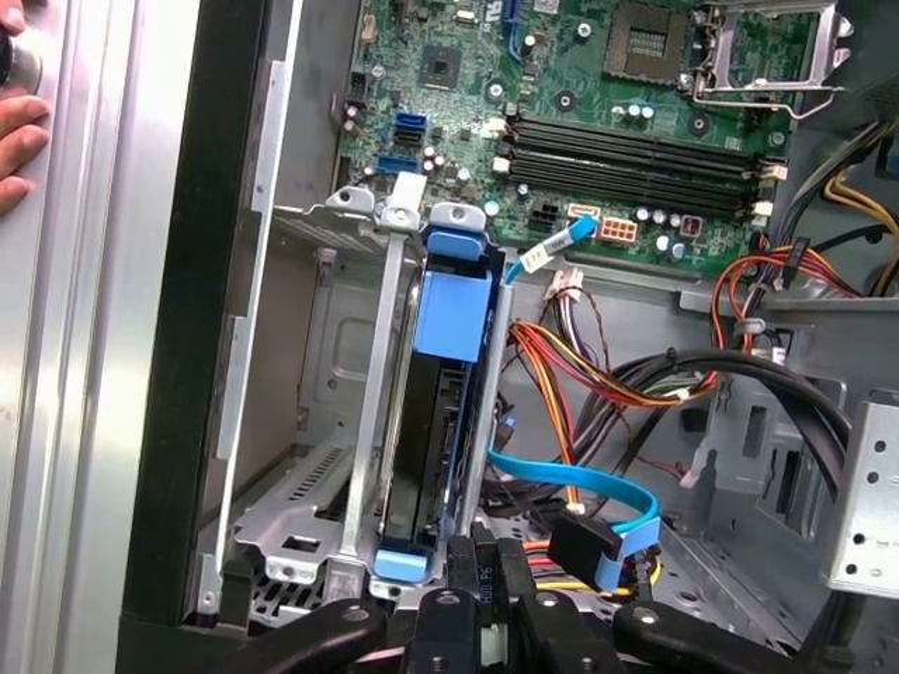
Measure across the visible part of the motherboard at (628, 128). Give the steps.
Actual span ≈ 24.5 cm
Edge pixels: (348, 87), (785, 151)
Span in the image = √((785 - 348)² + (151 - 87)²) = 442 px
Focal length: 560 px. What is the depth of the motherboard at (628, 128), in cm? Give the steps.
Depth = focal length · actual span / span in the image = 560 · 24.5 / 442 = 31.0 cm
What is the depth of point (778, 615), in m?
0.240
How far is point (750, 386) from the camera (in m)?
0.275
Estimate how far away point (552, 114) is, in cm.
30.9
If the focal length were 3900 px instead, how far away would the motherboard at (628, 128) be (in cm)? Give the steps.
Depth = focal length · actual span / span in the image = 3900 · 24.5 / 442 = 216.2 cm
